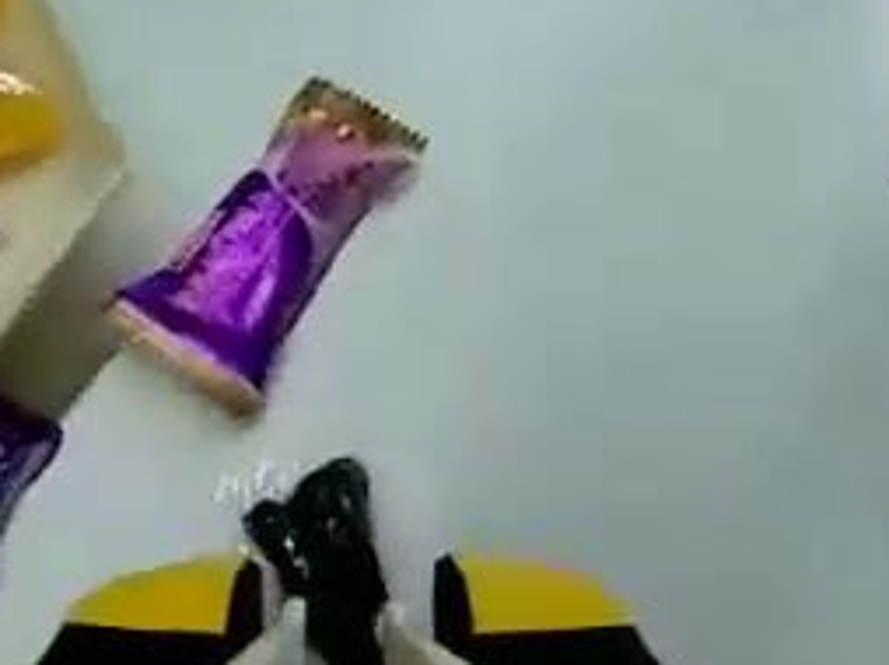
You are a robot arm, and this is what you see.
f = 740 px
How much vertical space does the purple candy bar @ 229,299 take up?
about 1.7 cm

